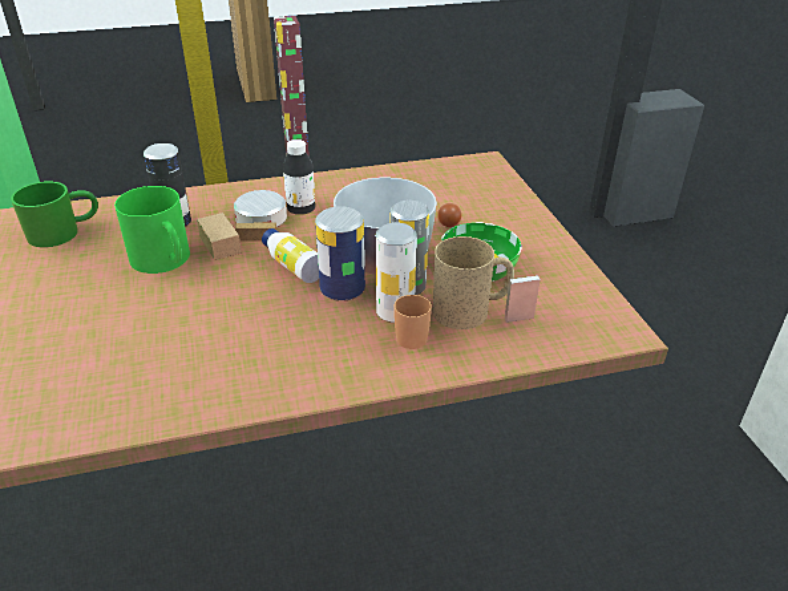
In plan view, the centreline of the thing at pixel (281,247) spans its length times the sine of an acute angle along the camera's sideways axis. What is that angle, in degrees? 42°
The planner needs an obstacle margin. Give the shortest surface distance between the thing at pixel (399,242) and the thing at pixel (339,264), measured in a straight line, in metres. 0.036 meters
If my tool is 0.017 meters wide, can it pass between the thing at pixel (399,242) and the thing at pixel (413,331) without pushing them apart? nope
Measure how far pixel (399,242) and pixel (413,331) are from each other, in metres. 0.116 meters
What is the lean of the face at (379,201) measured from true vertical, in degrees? 7°
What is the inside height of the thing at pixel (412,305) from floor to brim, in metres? 0.052 meters
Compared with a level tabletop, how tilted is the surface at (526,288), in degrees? 90°
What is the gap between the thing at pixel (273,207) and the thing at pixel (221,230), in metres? 0.022 meters
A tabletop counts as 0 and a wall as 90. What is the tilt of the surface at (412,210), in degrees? 2°
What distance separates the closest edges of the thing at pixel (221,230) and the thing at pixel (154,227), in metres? 0.026 meters
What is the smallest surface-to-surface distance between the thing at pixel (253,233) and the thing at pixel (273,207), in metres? 0.008 meters
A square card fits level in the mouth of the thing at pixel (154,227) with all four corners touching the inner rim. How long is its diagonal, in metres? 0.089 meters
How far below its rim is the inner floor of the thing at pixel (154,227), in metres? 0.091 meters
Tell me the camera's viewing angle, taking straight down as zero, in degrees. 53°
